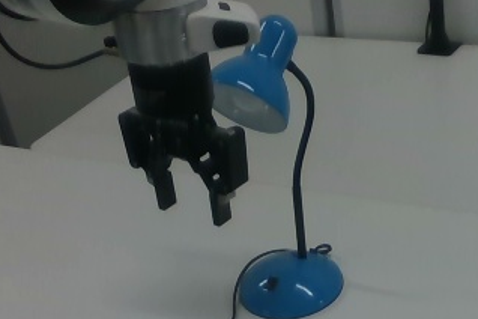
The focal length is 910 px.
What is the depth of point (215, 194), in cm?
87.8
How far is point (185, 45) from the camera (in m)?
0.801
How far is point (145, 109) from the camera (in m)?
0.840
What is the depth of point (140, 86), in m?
0.830
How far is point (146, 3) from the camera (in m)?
0.773
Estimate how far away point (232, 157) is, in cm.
84.7
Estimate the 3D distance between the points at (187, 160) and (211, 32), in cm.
12.9
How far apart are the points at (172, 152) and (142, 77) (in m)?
0.092
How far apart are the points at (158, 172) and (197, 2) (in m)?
0.196
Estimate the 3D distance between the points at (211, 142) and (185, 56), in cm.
9.7
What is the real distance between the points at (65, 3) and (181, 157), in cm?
22.0
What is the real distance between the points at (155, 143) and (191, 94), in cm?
7.9
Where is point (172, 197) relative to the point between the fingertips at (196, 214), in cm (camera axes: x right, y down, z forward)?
-2.7, -1.8, 1.8
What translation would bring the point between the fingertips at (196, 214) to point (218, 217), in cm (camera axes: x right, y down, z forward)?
2.6, 0.4, -3.5
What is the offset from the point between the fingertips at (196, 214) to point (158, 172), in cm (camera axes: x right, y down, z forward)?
-3.7, -4.2, -0.6
